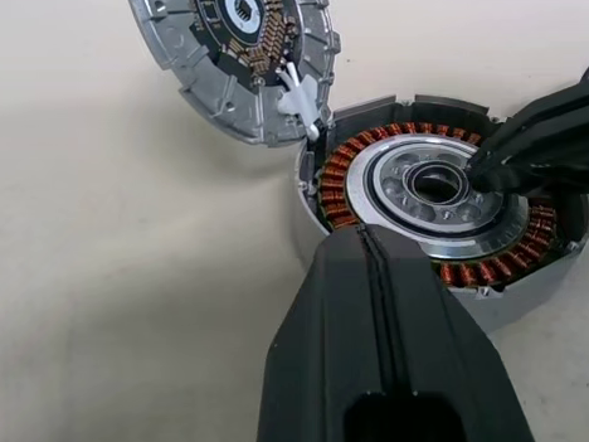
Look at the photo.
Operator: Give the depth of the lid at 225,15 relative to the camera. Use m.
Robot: Approx. 0.15 m
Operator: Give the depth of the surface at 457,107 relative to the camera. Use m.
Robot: Approx. 0.19 m
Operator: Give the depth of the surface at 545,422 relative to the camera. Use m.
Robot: Approx. 0.13 m
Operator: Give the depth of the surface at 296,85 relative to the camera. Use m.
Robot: Approx. 0.17 m
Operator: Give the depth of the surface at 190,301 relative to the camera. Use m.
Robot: Approx. 0.16 m
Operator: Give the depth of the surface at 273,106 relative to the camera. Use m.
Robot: Approx. 0.16 m
